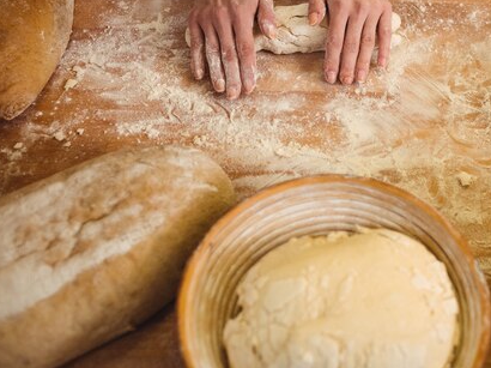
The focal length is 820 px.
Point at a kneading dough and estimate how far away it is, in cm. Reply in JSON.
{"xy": [301, 31], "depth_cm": 106.4}
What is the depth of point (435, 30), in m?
1.121
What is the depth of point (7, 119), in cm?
99.0
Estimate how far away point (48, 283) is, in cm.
78.5
